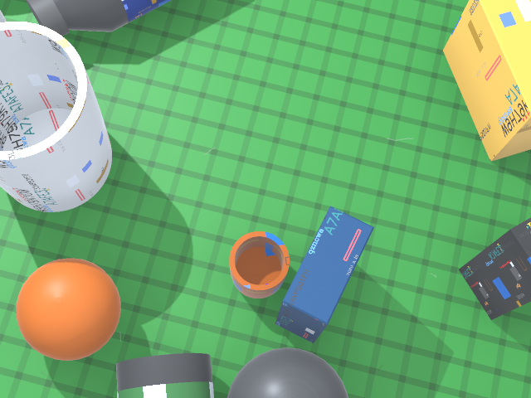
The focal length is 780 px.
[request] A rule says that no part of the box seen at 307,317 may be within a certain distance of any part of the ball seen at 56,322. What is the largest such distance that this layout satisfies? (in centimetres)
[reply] 9 centimetres
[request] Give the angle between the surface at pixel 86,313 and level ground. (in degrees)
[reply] 35°
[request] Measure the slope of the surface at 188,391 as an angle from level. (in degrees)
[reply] 32°
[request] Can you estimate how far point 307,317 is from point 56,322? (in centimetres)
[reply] 13 centimetres
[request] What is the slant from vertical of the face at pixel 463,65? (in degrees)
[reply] 0°
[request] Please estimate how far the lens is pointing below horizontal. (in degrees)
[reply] 73°
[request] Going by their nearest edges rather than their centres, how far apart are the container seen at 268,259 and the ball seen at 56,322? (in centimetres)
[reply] 6 centimetres
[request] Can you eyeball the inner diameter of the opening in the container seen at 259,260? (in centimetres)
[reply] 3 centimetres
